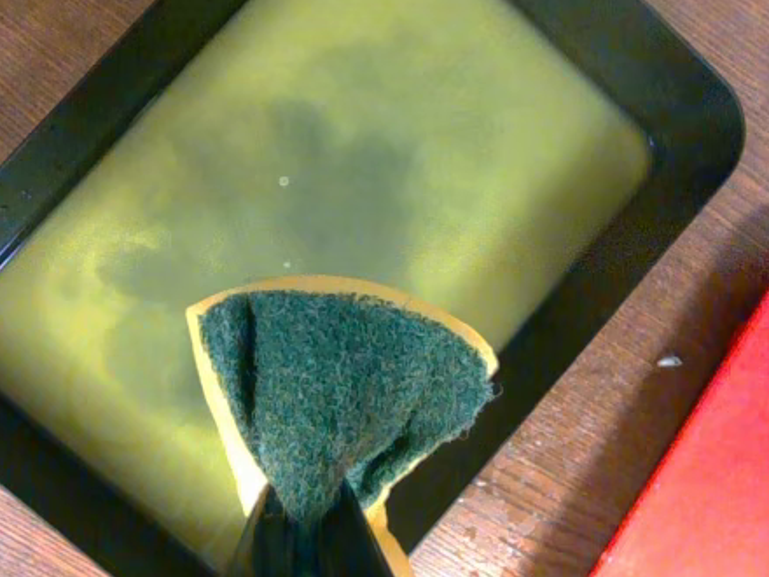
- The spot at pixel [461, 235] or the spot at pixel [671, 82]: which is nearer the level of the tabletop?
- the spot at pixel [461, 235]
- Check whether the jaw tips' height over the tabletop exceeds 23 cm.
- no
